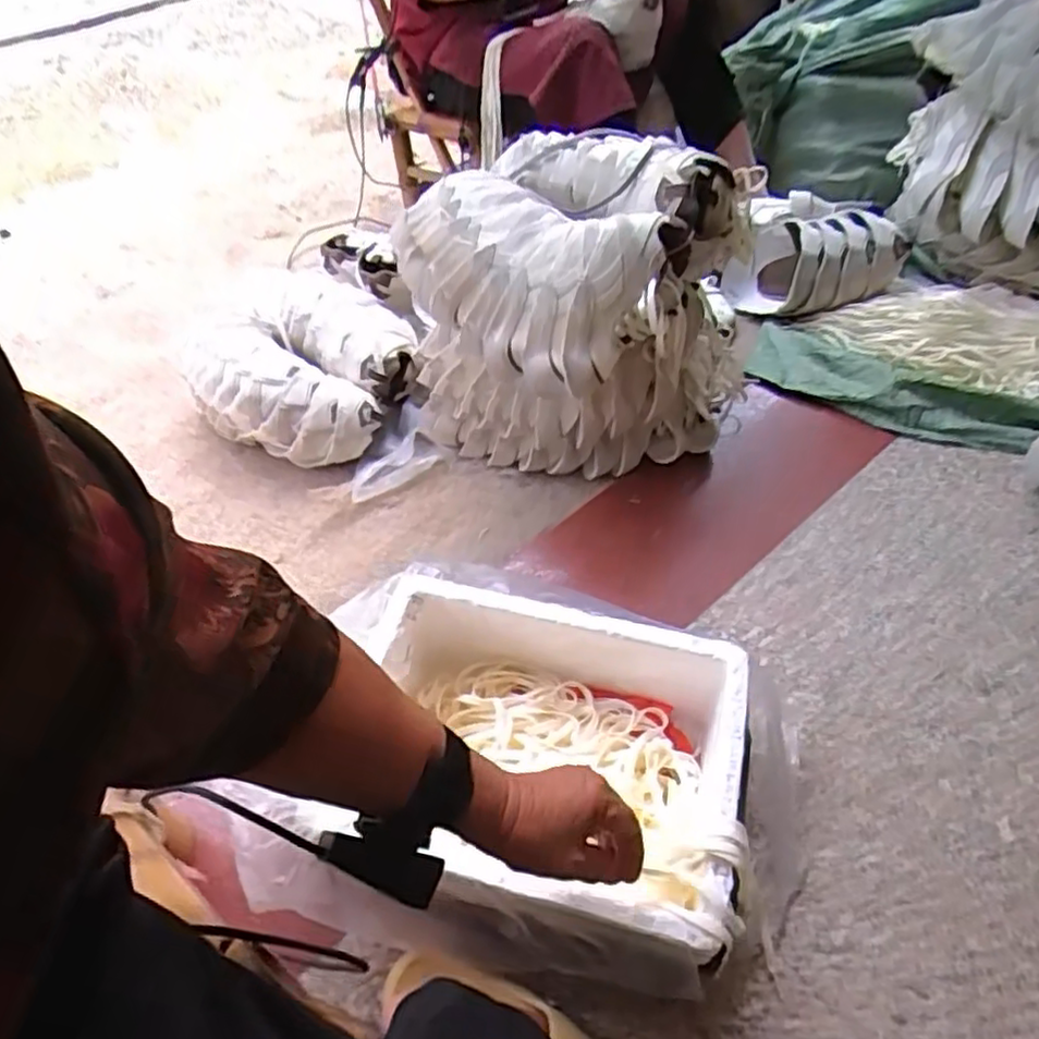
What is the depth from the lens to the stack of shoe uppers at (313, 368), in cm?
122.3
